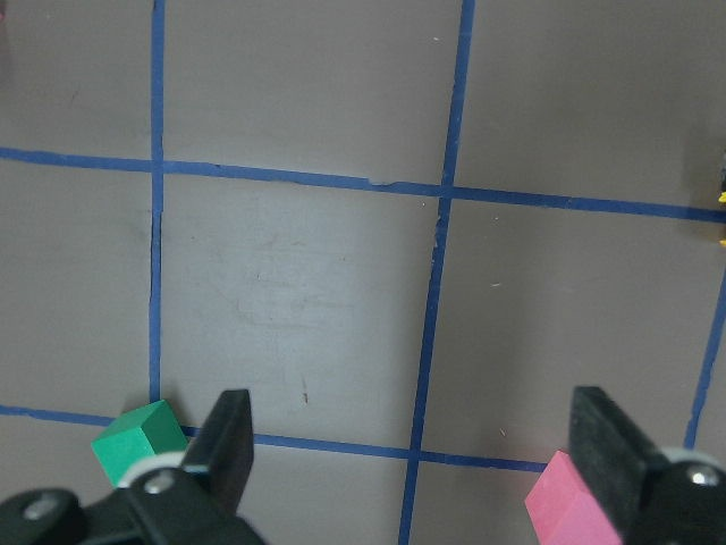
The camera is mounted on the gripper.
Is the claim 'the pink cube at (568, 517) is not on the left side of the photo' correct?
yes
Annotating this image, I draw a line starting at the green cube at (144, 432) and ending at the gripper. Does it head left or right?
right
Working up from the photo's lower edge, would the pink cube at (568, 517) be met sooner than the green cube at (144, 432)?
yes
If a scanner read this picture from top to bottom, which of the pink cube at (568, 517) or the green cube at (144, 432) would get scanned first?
the green cube
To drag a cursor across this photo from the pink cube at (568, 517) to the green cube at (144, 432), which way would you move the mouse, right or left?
left
